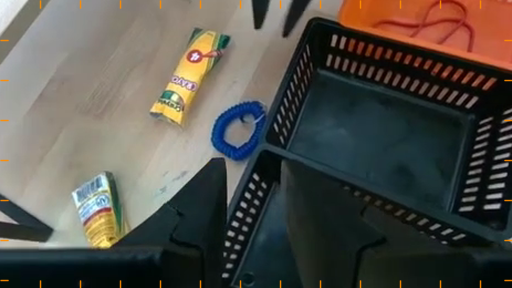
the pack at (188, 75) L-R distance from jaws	Left 4 cm.
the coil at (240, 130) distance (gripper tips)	20 cm.
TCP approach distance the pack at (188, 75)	20 cm.
